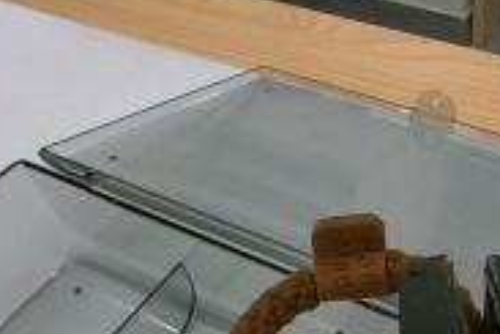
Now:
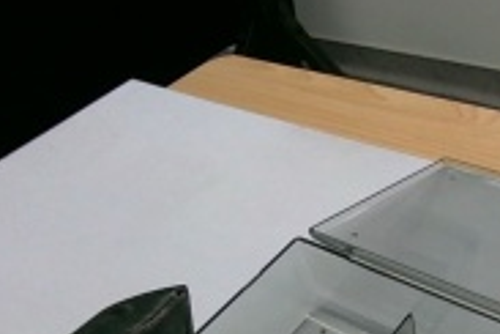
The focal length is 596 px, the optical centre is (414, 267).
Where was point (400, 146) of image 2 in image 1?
[216, 55]
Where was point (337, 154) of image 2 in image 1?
[129, 61]
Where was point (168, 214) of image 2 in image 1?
out of view
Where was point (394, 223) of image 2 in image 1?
[177, 143]
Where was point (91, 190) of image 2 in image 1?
out of view
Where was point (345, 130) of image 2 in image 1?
[152, 35]
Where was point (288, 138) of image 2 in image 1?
[66, 39]
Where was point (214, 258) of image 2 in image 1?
out of view
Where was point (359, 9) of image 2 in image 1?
out of view
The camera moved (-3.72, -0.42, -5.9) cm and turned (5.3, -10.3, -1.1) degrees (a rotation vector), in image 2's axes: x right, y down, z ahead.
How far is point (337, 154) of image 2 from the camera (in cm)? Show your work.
Match in image 1: (129, 61)
Lens distortion: small
Corrected for the turn = (129, 61) rotated by (-5.3, 10.3, 1.1) degrees = (260, 128)
Parallax in x = 260 − 337 = -77 px
Pixels from centre = 260 − 414 = -154 px
Depth = (focal length × move right − pixels from centre × move ahead) ÷ parallax = (596 × (-3.72) − (-154) × (-5.9)) ÷ (-77) = (-2217.12 − 908.6) ÷ (-77) = -3125.72 ÷ (-77) = 40.6 cm
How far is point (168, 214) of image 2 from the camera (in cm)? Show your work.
Match in image 1: out of view, so can't triangulate
Depth by eye ≈ 37.7 cm
